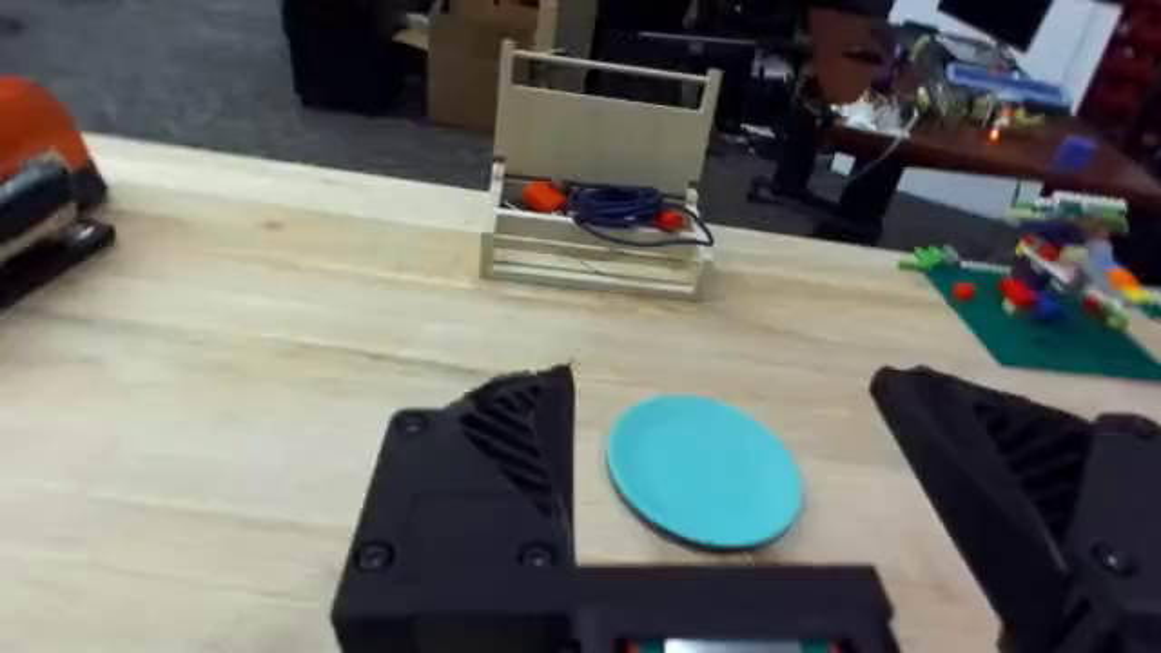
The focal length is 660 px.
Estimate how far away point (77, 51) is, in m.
3.371
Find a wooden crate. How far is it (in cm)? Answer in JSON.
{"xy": [599, 173], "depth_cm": 59.2}
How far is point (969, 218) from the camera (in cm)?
301.0
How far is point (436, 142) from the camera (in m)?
3.059
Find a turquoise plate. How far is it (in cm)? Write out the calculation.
Position in the image: (704, 474)
Edge pixels: (608, 473), (799, 473)
Size in the image = 799 − 608 = 191 px
Physical size ≈ 11.6 cm
Depth = focal length × physical size ÷ size in the image = 660 × 11.6 ÷ 191 = 40.1 cm
